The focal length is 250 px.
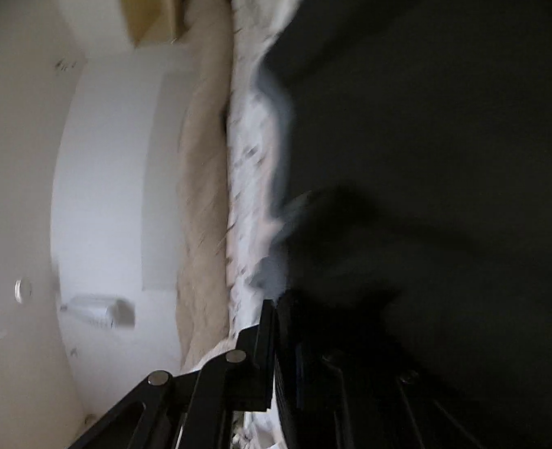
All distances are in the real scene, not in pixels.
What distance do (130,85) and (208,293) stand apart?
1211 mm

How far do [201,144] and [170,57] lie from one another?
81.8cm

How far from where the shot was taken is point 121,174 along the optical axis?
106.5 cm

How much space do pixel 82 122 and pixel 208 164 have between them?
0.92m

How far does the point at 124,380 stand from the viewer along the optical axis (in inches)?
39.51

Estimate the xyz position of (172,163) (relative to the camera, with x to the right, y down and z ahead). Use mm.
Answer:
(-503, -303, 1124)

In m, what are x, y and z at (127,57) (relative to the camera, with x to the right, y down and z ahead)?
(-0.897, -1.032, 1.062)

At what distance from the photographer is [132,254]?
1.06 m

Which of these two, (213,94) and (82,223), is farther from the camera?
(82,223)

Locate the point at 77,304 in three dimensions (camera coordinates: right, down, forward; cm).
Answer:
(-100.9, 37.6, 91.9)

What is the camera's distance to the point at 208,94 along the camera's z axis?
848 mm

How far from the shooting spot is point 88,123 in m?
1.01

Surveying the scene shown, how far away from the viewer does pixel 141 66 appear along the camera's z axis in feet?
3.57

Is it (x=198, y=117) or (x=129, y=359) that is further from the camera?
(x=129, y=359)

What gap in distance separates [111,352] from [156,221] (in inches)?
30.28

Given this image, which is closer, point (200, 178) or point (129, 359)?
point (200, 178)

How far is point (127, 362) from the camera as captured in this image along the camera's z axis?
1.02m

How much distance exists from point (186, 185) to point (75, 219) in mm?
735

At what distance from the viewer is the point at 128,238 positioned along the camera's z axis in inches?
41.88

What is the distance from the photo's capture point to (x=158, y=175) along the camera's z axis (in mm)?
1107

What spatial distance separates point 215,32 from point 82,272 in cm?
131.1
